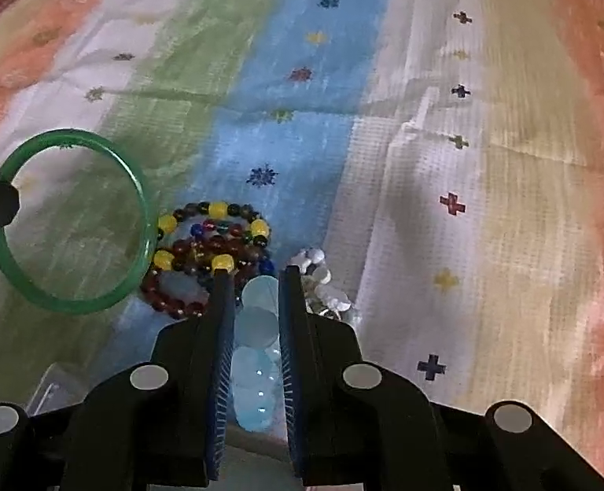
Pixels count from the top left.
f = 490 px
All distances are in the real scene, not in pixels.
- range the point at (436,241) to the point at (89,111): 32 centimetres
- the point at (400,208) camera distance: 33 centimetres
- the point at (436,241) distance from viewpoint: 31 centimetres
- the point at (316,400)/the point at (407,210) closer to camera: The point at (316,400)
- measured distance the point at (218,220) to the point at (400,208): 13 centimetres
